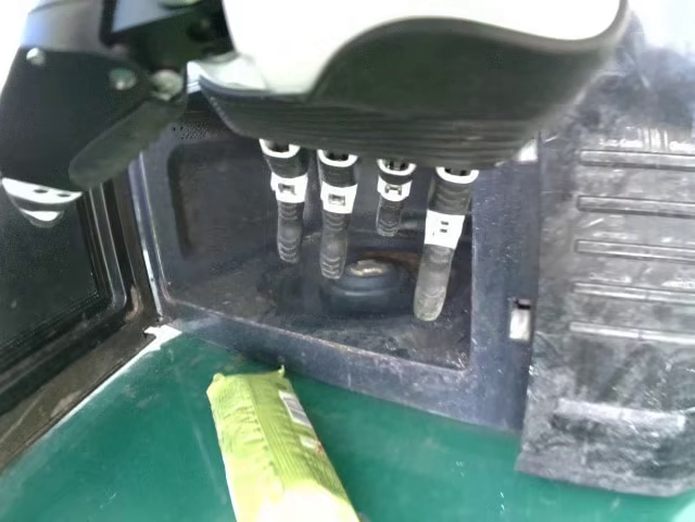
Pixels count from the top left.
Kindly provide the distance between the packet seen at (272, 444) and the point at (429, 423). 0.116 m
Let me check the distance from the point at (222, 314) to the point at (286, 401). 0.133 m
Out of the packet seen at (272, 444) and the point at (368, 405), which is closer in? The packet seen at (272, 444)
